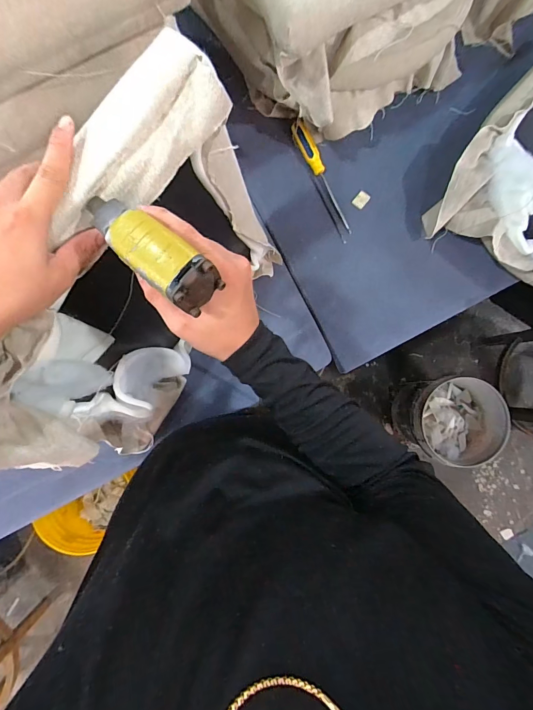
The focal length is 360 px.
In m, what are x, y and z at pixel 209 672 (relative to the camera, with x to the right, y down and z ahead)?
(-0.032, 0.177, 0.199)

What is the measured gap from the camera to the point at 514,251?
71.0cm

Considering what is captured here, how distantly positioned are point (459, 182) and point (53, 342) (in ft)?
2.50

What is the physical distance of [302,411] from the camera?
1.292 ft

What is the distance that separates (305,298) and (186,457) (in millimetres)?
464

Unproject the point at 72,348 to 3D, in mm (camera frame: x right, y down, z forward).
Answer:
(-235, -8, 443)

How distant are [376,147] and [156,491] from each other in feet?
2.62

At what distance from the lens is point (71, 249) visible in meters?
0.34

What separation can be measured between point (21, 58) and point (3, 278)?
278 millimetres

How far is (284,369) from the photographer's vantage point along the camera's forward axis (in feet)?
1.24

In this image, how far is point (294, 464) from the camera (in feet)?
1.33

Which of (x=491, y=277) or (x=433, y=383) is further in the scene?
(x=433, y=383)

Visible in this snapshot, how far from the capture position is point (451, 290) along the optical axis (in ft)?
2.59

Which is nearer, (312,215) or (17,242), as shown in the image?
(17,242)

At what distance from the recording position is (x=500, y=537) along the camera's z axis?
54.96 inches

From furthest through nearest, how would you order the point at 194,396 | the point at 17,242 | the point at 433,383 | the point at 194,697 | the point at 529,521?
the point at 529,521, the point at 433,383, the point at 194,396, the point at 17,242, the point at 194,697

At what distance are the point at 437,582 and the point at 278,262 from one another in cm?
61.8

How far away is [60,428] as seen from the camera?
408 mm

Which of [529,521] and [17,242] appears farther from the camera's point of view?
[529,521]

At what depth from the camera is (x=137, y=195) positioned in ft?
1.16

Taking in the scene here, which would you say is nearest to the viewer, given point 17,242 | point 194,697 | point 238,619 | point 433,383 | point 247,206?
point 194,697

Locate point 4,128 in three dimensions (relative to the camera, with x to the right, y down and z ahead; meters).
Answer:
(-0.341, -0.296, 0.482)

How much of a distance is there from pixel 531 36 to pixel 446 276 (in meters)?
0.59
